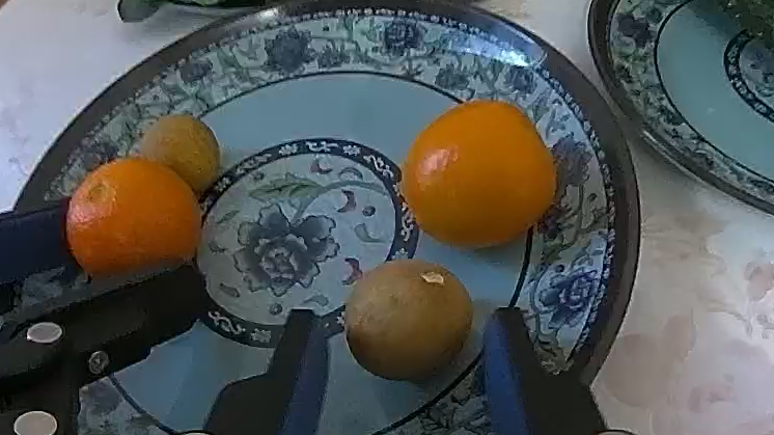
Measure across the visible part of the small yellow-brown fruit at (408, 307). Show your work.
Physical size ≈ 2.4 cm
Edge pixels: (408, 260), (408, 379)
Size in pixels = 379 − 260 = 119 px
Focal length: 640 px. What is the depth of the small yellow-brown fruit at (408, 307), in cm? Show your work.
Depth = focal length × physical size ÷ size in pixels = 640 × 2.4 ÷ 119 = 12.9 cm
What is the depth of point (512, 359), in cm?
10.0
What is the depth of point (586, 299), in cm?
13.1
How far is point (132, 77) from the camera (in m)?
0.204
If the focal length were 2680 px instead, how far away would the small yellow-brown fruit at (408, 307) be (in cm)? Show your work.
Depth = focal length × physical size ÷ size in pixels = 2680 × 2.4 ÷ 119 = 54.1 cm
